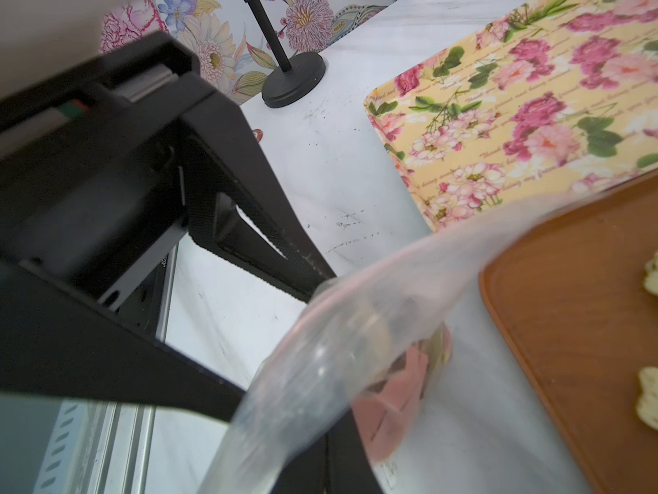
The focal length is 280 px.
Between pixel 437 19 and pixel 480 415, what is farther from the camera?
pixel 437 19

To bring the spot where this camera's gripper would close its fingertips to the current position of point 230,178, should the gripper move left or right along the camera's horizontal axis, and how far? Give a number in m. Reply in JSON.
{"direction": "left", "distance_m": 0.027}

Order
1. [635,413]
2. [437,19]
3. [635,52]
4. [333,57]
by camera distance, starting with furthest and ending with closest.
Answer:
[333,57], [437,19], [635,52], [635,413]

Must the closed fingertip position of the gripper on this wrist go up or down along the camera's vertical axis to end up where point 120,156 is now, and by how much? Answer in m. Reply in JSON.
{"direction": "up", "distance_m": 0.067}

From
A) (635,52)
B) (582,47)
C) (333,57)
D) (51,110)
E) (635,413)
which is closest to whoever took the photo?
(51,110)

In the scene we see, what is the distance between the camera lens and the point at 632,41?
21.5 centimetres

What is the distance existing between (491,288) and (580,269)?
1.83 inches

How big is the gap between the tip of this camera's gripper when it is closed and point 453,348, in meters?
0.104

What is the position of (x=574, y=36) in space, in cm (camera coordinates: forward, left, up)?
(24.2, -21.9, 17.5)

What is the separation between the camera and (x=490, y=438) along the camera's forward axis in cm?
14.2

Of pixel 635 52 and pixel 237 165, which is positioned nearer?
pixel 237 165

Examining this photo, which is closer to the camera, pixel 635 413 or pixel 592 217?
pixel 635 413

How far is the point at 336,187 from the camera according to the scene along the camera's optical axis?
280 mm

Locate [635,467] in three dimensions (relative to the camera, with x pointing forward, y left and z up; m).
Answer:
(0.118, -0.126, -0.084)

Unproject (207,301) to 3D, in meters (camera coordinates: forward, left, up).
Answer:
(0.275, 0.121, -0.050)

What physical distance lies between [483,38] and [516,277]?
0.839 ft

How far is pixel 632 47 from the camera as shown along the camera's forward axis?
212 mm

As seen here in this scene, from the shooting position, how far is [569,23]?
25.2 cm

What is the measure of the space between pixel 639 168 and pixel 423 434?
19.8 cm

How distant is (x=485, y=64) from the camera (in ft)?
0.893

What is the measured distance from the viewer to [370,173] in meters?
0.268

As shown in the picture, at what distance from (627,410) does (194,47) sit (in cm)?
63.2

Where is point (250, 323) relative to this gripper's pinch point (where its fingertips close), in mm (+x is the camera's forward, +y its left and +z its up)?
(143, 67, -14)

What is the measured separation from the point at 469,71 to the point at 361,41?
21.4 centimetres

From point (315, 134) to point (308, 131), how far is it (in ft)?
0.051

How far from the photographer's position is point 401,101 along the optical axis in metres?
0.300

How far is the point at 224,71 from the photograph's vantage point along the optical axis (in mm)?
496
